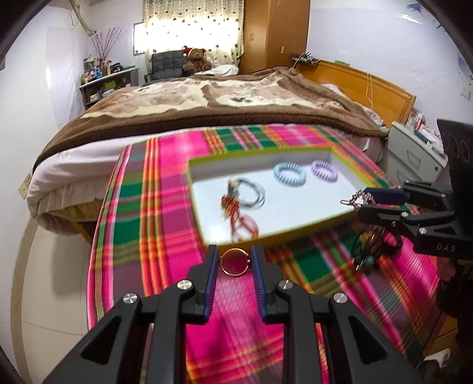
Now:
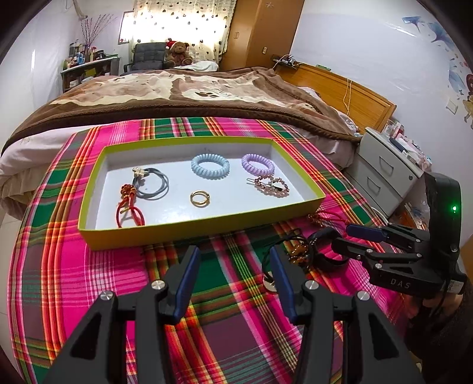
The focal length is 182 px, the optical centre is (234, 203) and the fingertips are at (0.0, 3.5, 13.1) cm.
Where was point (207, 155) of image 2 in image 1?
[284, 164]
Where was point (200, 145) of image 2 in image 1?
[277, 155]
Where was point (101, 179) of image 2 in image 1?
[193, 191]
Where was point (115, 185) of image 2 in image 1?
[208, 198]
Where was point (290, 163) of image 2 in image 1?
[350, 168]
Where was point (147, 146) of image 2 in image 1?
[230, 157]
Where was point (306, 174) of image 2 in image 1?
[362, 176]
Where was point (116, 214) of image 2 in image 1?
[231, 224]
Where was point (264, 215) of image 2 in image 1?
[348, 216]
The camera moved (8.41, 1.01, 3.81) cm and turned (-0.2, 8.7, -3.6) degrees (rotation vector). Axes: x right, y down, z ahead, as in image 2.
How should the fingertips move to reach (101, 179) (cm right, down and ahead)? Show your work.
In image 1: (193, 191)
Lens distortion: too large to triangulate
Depth by eye: about 18.8 cm
Right of the camera: about -17.2 cm
Down from the camera: about -3.1 cm
From the fingertips = (right, down, depth) - fingertips = (-17.2, -3.1, 18.8) - (0.0, 3.5, 13.1) = (-17.2, -6.6, 5.7) cm
Between the fingers? no
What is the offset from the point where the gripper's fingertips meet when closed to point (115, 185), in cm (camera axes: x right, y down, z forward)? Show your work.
In image 1: (208, 198)
Lens distortion: too large to triangulate
Depth by eye: about 19.9 cm
Right of the camera: about -15.4 cm
Down from the camera: about -2.3 cm
From the fingertips = (right, down, depth) - fingertips = (-15.4, -2.3, 19.9) - (0.0, 3.5, 13.1) = (-15.4, -5.8, 6.8) cm
Between the fingers? no
